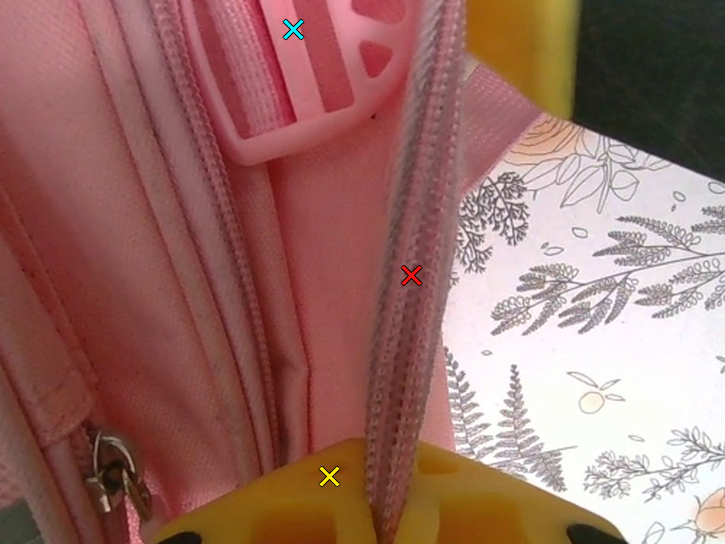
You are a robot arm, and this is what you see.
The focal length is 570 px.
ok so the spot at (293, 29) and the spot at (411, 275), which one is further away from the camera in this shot The spot at (293, 29)
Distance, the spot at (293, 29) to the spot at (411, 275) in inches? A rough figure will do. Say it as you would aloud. Three inches
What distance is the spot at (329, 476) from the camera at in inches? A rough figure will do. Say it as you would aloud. Three inches
